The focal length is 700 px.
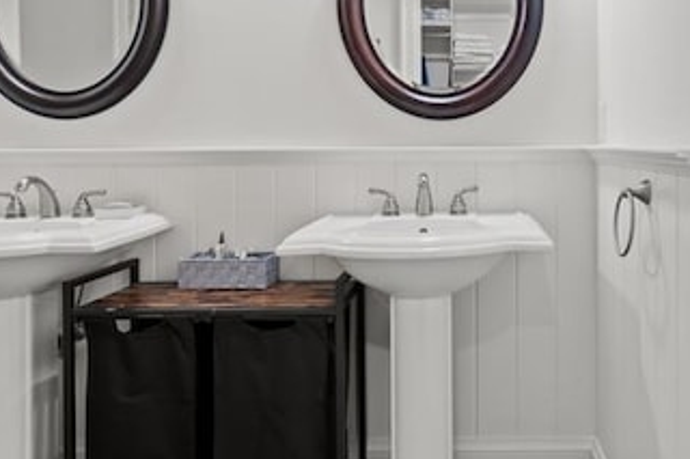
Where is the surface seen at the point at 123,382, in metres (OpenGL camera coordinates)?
(-0.55, -0.38, -2.02)

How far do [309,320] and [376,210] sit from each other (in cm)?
48

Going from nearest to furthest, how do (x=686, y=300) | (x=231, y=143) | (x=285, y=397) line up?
1. (x=686, y=300)
2. (x=285, y=397)
3. (x=231, y=143)

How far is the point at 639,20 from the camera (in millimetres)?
1559

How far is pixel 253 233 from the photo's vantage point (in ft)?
7.61

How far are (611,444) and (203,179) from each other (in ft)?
4.78

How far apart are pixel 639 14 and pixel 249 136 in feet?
4.18

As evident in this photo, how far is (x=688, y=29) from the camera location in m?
1.17

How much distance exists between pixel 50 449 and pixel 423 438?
1058 mm

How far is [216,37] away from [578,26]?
3.80 feet

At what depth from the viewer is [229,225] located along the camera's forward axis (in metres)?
2.33

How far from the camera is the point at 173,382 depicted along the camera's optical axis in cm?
200

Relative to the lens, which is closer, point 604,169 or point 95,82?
point 604,169

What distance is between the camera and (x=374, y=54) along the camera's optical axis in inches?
85.6

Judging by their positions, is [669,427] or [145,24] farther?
[145,24]

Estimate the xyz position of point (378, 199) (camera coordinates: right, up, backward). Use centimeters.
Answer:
(11, 10, -223)

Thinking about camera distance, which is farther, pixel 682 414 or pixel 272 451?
pixel 272 451

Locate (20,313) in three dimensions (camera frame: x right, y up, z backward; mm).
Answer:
(-832, -206, -2080)

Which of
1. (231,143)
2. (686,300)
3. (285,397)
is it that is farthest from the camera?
(231,143)

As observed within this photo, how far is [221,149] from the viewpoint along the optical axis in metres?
2.31

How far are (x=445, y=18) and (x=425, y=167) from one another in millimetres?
472

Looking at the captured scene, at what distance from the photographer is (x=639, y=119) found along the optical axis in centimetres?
159

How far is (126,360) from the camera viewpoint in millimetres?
2015
